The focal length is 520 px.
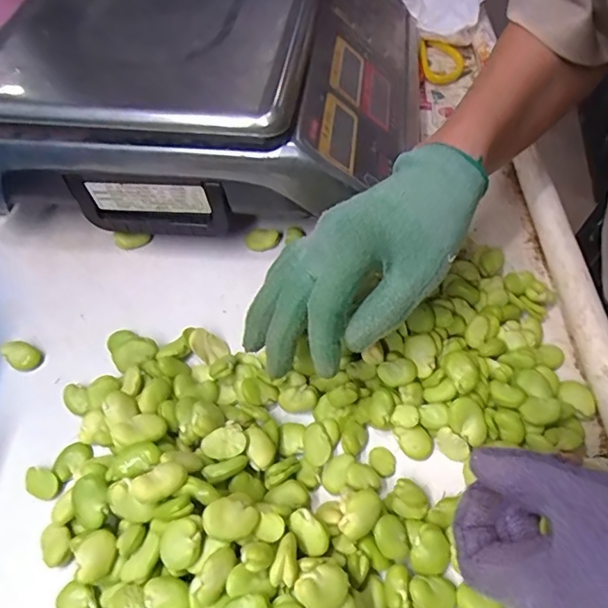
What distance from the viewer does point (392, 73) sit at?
48.5 centimetres

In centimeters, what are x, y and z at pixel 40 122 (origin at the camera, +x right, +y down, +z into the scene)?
(-16.8, -11.7, 35.2)

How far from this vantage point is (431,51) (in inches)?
22.99

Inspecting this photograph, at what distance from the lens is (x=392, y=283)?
0.884 ft

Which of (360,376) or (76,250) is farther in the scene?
(76,250)

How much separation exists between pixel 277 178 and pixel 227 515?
0.711ft

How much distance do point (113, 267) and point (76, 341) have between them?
0.226 ft

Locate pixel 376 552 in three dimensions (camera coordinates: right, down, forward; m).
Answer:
(0.039, 0.132, 0.268)

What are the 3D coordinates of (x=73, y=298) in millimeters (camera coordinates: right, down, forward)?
(-171, -3, 403)

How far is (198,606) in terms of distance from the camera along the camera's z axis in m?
0.241

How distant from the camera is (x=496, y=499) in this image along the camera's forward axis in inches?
9.08

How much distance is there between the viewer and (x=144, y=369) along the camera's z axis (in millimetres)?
352

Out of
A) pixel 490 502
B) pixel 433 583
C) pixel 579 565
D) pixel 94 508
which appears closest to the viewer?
pixel 579 565

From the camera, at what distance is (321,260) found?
277 mm

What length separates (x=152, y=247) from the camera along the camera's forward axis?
423mm

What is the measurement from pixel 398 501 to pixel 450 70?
46.8 cm

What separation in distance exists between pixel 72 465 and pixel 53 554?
0.053 metres

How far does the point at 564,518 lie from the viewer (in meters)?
0.193

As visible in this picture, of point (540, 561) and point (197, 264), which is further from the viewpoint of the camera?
point (197, 264)

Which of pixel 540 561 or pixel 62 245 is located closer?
pixel 540 561

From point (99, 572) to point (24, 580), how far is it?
0.170 ft

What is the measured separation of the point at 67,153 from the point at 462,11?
0.460 m

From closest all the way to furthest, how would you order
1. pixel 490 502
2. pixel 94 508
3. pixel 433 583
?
pixel 490 502
pixel 433 583
pixel 94 508
